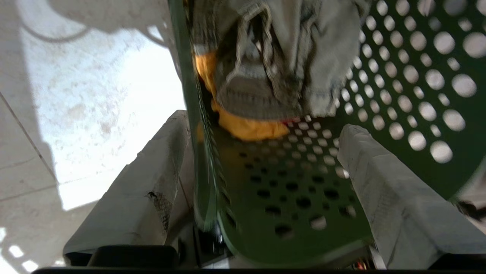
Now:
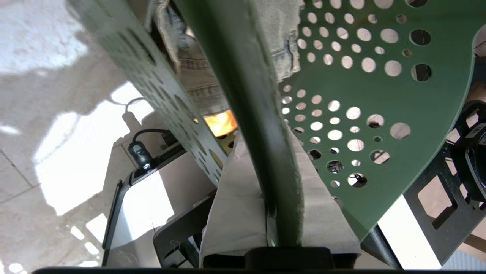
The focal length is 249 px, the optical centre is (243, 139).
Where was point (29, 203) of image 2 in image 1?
[51, 199]
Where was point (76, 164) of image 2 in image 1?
[114, 166]
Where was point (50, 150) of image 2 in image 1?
[88, 146]
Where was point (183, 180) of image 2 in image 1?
hidden
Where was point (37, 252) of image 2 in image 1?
[50, 252]
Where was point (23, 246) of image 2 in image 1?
[35, 244]
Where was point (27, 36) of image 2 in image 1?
out of view
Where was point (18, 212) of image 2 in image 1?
[37, 208]
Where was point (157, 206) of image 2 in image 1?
out of view
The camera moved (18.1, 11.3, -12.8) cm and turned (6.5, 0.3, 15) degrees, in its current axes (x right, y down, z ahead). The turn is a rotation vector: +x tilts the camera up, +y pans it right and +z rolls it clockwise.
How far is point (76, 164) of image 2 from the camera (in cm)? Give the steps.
In image 1: (114, 166)
Lens distortion: small
With the camera's turn undone = (114, 166) rotated by (-6.5, -0.3, -15) degrees = (124, 229)
Disparity in y = 229 - 164 = 65 px
Pixels from centre = 229 - 139 = 90 px
Depth = (focal length * move down - pixels from centre * move ahead) / disparity = (249 * 11.3 - 90 * (-12.8)) / 65 = (2813.7 - (-1152)) / 65 = 3965.7 / 65 = 61.0 cm
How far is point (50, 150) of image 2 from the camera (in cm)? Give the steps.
In image 1: (88, 146)
Lens distortion: small
With the camera's turn undone = (88, 146) rotated by (-6.5, -0.3, -15) degrees = (94, 215)
Disparity in y = 215 - 150 = 65 px
Pixels from centre = 215 - 139 = 76 px
Depth = (focal length * move down - pixels from centre * move ahead) / disparity = (249 * 11.3 - 76 * (-12.8)) / 65 = (2813.7 - (-972.8)) / 65 = 3786.5 / 65 = 58.3 cm
